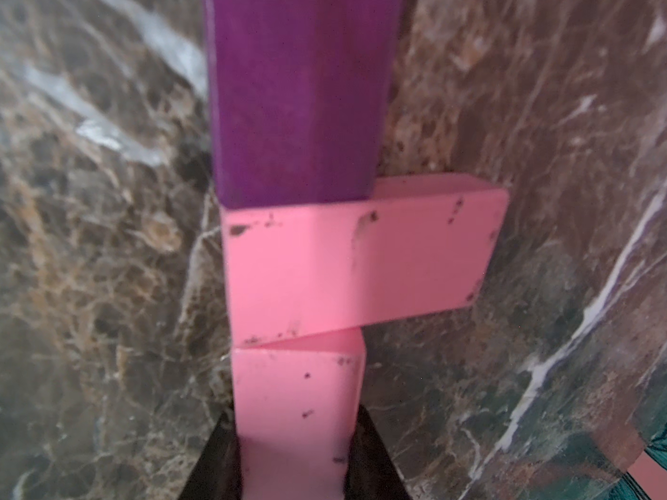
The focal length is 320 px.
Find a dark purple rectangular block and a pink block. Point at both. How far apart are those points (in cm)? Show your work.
Dark purple rectangular block: pixel (301, 4), depth ≈ 4.5 cm
Pink block: pixel (298, 379), depth ≈ 7.2 cm
Gap in the image plane ≈ 6.0 cm
Depth gap = 7.2 - 4.5 = 2.7 cm
Straight-line distance = √(gap in the image plane² + depth gap²) = √(6.0² + 2.7²) = 6.6 cm
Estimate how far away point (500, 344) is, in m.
0.12
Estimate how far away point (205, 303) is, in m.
0.08
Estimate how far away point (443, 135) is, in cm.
7.6
